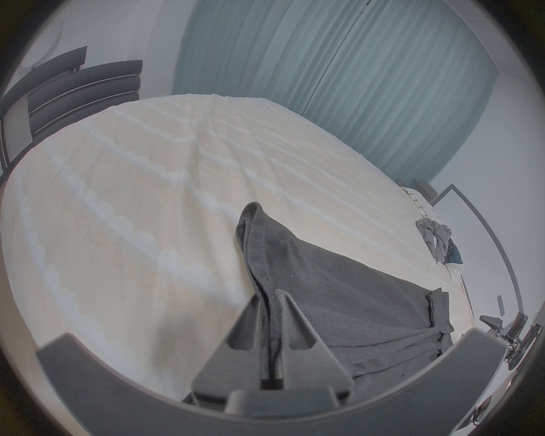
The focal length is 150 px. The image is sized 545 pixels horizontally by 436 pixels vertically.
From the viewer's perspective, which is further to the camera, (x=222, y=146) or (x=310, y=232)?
(x=222, y=146)

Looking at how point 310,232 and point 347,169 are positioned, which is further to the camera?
point 347,169

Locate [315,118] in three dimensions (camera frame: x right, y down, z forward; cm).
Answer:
(40.5, -94.1, 118.7)

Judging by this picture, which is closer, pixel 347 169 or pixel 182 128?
pixel 182 128

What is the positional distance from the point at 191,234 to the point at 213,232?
0.020 metres

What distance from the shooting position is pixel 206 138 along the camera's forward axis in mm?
212

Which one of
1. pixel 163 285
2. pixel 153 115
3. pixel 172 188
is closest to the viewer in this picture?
pixel 163 285

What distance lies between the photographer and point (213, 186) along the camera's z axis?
0.512ft

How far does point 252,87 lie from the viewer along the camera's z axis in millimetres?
1113

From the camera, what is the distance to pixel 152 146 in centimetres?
15.1

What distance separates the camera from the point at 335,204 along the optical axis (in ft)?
0.830

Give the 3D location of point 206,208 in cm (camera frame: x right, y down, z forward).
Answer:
(-6.4, -1.0, 13.7)

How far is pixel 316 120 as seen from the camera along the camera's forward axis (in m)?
1.198

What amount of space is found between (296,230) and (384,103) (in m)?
1.622

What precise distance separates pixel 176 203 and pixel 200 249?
0.051 m

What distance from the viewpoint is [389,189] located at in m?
0.657

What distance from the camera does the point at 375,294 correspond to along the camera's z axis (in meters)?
0.144

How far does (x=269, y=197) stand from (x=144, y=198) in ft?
0.457

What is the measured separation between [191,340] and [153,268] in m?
0.056

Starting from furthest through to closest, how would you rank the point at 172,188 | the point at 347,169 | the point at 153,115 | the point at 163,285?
the point at 347,169
the point at 153,115
the point at 172,188
the point at 163,285

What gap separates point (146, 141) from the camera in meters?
0.153

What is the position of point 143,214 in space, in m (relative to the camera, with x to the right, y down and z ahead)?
(-0.112, -0.004, 0.102)

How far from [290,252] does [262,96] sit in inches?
61.92
